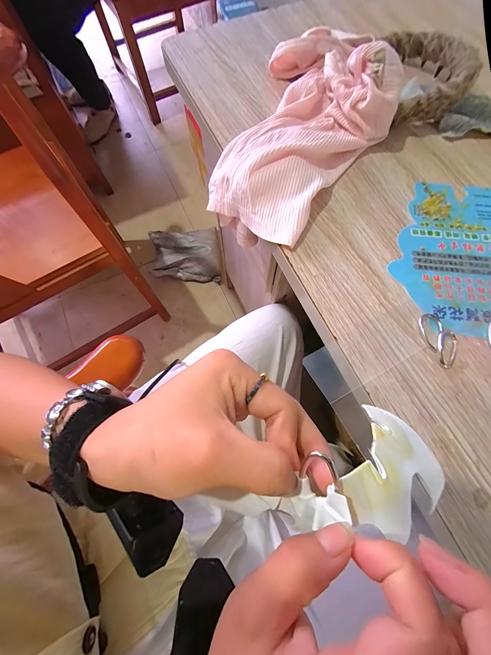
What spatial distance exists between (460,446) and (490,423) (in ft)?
0.110

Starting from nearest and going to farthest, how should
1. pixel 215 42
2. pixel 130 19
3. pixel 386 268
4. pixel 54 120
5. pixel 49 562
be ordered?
pixel 49 562 → pixel 386 268 → pixel 215 42 → pixel 54 120 → pixel 130 19

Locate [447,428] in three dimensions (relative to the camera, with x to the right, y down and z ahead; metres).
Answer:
(0.162, 0.081, 0.218)

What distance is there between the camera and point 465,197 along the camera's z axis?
0.289 meters

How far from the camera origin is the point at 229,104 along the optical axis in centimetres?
34.1

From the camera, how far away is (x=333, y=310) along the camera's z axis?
9.77 inches

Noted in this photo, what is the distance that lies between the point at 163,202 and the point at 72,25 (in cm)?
79.4

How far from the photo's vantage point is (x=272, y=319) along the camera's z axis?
48.0 cm

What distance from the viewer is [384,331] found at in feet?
0.797

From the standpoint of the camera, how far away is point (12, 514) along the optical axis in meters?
0.187

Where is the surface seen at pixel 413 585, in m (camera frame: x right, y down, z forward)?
(0.058, 0.089, 0.093)

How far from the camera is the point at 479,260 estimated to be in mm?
265

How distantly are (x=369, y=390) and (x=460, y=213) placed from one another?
0.216 m

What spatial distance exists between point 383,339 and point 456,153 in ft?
0.838

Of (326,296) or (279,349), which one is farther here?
(279,349)

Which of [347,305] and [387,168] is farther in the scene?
[387,168]

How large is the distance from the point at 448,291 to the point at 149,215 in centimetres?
127.5

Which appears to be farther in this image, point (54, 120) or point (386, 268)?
point (54, 120)

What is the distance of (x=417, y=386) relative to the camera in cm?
22.8

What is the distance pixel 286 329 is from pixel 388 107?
12.27 inches

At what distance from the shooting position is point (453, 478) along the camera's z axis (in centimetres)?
20.7

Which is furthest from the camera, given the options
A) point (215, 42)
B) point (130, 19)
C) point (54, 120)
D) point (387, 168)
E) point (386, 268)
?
point (130, 19)

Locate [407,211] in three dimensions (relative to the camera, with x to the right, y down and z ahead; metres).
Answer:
(0.170, -0.121, 0.284)
